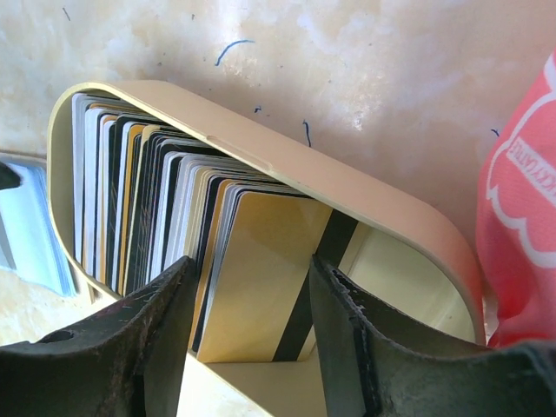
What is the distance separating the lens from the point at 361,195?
12.1cm

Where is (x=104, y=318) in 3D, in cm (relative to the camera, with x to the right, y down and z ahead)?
(-3.9, 2.5, 8.3)

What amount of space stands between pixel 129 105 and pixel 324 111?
7.8 cm

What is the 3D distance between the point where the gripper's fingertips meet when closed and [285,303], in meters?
0.022

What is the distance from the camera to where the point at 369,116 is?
142 mm

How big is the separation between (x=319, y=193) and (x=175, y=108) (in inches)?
2.52

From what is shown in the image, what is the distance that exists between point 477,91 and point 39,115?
0.787ft

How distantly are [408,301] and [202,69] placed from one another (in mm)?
133

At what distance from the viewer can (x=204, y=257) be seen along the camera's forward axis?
140mm

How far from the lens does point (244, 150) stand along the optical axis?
12.2cm

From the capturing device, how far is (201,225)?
0.448ft

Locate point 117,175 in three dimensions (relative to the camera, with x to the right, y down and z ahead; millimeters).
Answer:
(-65, -13, 150)

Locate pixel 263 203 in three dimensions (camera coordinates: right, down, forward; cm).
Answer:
(-0.5, -0.2, 12.9)

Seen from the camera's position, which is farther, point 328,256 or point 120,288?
point 120,288

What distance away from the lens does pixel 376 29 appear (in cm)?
13.2

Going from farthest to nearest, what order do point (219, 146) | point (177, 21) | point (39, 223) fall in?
point (39, 223) > point (177, 21) > point (219, 146)

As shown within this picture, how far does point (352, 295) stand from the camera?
0.101 meters

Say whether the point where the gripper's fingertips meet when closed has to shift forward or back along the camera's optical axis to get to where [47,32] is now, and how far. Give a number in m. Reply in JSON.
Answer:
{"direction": "forward", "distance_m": 0.055}

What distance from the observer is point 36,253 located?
0.262 metres

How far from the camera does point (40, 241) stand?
0.255 metres

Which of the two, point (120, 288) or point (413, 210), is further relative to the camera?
point (120, 288)

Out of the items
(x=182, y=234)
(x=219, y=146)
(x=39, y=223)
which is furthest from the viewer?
(x=39, y=223)

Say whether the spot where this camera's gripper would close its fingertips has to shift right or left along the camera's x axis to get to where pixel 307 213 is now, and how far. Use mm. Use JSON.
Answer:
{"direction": "right", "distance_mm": 20}

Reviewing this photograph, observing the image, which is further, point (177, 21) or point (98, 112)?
point (177, 21)

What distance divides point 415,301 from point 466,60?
8.9 centimetres

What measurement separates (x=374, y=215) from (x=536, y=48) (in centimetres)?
7.0

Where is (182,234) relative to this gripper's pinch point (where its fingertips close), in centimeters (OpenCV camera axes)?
(-2.7, -1.1, -0.6)
